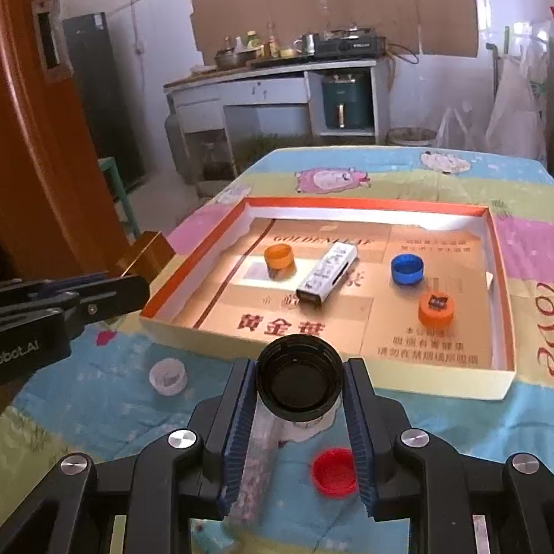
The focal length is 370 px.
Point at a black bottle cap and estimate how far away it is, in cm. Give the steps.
Pixel: (300, 381)
Opposite edges: (299, 334), (301, 422)
Size in the image = sqrt((301 - 299)^2 + (422 - 334)^2) = 88 px
Physical size: about 3.1 cm
Distance from the camera = focal length * physical size / size in the image = 370 * 3.1 / 88 = 13.0 cm
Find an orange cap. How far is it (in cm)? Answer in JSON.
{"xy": [279, 262], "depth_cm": 36.5}
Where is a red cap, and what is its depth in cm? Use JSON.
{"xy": [334, 471], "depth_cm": 19.7}
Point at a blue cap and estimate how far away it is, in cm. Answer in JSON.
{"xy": [408, 269], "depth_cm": 32.4}
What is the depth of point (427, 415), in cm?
22.0
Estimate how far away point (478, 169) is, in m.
0.53
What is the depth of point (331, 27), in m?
1.79
